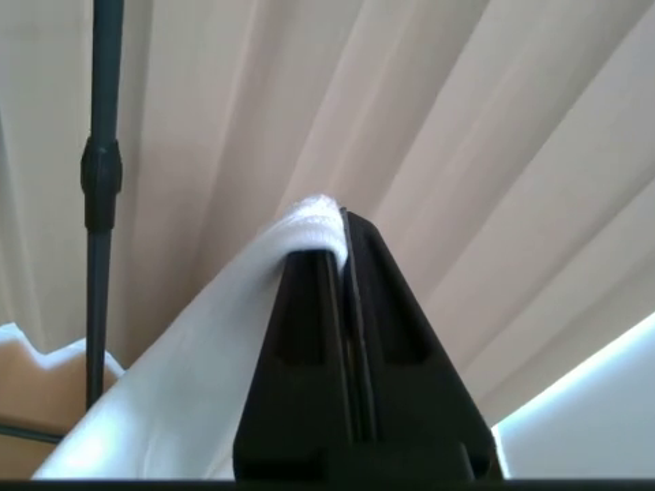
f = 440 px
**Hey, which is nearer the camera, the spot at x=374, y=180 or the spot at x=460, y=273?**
the spot at x=374, y=180

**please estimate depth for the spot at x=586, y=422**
approx. 1.038 m

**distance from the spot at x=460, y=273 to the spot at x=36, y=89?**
approx. 0.773 m

